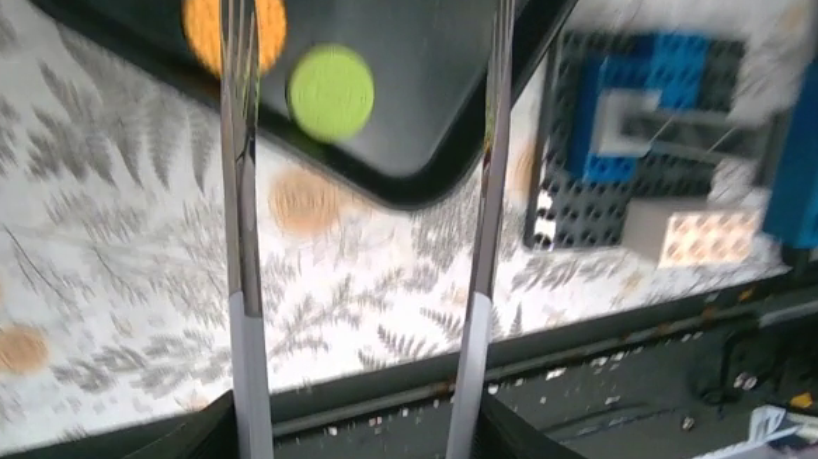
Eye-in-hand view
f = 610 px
Which half of the picture (left or right) would you mask so that the orange cookie near (202, 44) stays visible? right
Drag the orange cookie near (202, 44) horizontally toward the nearest side edge of the frame. Which of its sides is at the front, right or left? left
